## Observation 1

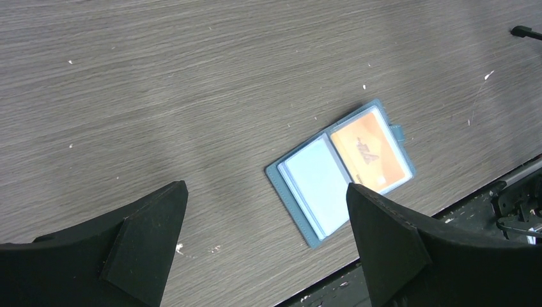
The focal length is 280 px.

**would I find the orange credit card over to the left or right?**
right

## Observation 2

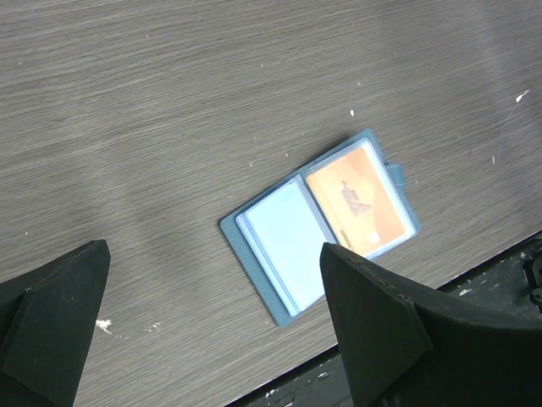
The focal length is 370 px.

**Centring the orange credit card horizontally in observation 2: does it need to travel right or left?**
left

